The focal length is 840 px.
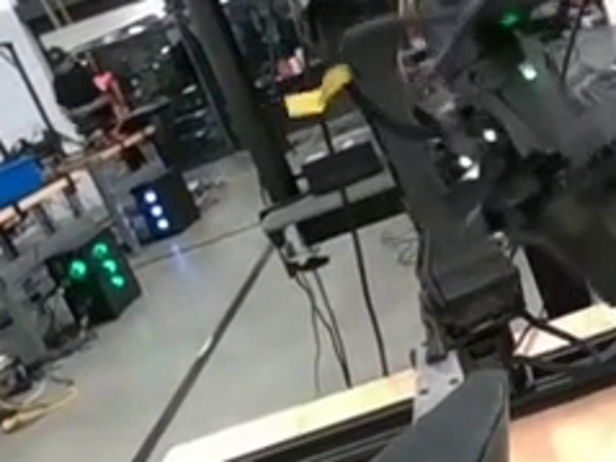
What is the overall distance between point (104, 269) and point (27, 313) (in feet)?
1.87

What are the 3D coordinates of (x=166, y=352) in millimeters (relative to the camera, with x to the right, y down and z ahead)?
(-630, 569, 4164)

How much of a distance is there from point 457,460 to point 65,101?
5772 millimetres

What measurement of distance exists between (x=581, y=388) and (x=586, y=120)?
37.7 centimetres

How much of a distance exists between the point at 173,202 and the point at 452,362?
17.061 ft

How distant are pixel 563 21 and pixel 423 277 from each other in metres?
0.34

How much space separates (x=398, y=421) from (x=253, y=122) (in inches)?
24.36

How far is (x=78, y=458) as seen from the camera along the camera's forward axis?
3.38m

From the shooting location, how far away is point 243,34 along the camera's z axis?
49.75 inches

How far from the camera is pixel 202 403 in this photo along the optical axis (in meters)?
3.40

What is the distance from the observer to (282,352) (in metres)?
3.56

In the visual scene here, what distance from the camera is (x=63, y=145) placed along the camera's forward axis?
560.7 cm

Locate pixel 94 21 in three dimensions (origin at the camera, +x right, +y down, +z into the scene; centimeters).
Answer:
(-126.2, -128.3, 561.6)

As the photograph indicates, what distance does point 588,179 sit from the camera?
1.357 ft

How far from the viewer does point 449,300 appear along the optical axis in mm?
711

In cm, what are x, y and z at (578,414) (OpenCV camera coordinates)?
(23.0, 15.8, 68.4)

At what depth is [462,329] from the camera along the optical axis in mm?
727

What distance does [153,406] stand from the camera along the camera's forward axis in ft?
11.79
